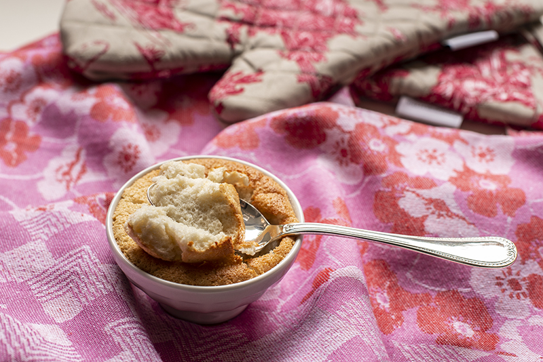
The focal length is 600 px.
(1) Which has the larger distance to the camera, the white ceramic ramekin or the white fabric tag @ (x=427, y=113)? Reply in plain English.
Solution: Of the two, the white ceramic ramekin and the white fabric tag @ (x=427, y=113), the farther is the white fabric tag.
(2) between the surface at (x=398, y=201) and the baked soufflé which is further from camera
Reply in plain English.
Solution: Of the surface at (x=398, y=201) and the baked soufflé, the one farther from the camera is the surface at (x=398, y=201).
(3) farther from camera: the surface at (x=180, y=22) or the silver spoon @ (x=427, y=246)? Reply in plain English.
Solution: Measured from the camera, the farther of the surface at (x=180, y=22) and the silver spoon @ (x=427, y=246) is the surface at (x=180, y=22).
(4) What's the camera's distance to the surface at (x=76, y=80), in centimeters? Round it. Reply in plain English.
Solution: The surface at (x=76, y=80) appears at a camera distance of 43 cm.
